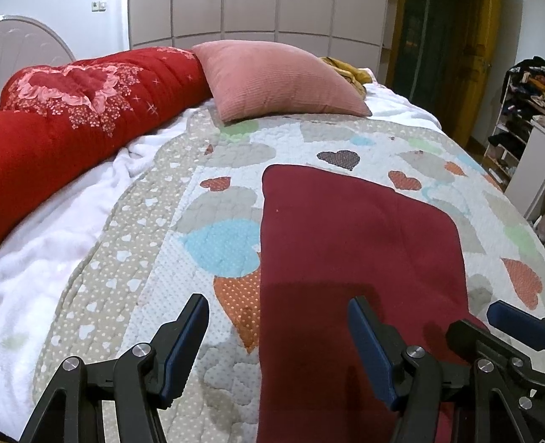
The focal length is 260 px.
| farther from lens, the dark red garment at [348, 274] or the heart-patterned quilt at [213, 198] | heart-patterned quilt |
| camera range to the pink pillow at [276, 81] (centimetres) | 50 |
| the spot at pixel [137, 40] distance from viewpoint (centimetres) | 158 |
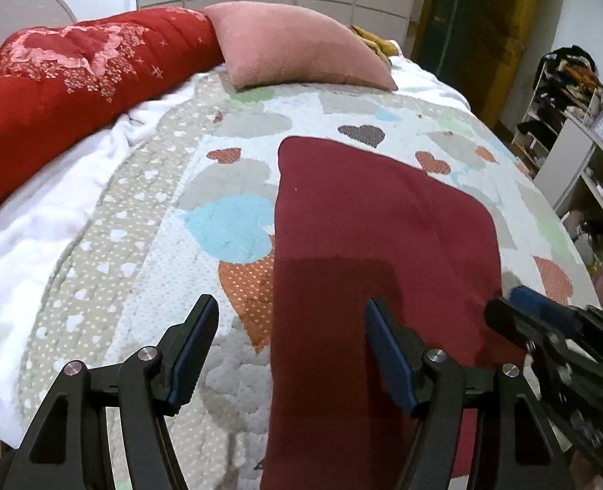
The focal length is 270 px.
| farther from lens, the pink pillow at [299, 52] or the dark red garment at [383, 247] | pink pillow |
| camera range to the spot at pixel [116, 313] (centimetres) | 17 |
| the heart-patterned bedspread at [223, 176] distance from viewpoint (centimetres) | 29 |
